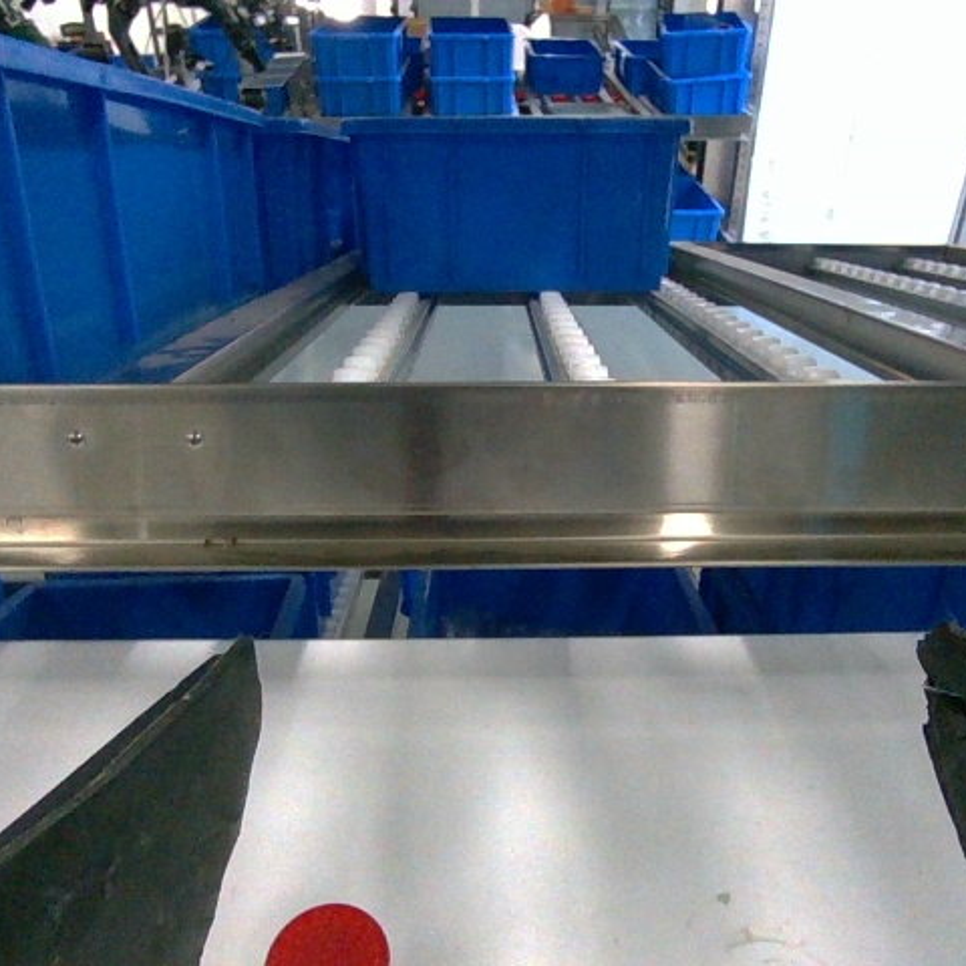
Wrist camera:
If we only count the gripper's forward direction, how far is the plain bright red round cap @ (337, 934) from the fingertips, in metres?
0.116 m ahead.

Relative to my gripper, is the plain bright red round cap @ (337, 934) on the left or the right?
That's left.

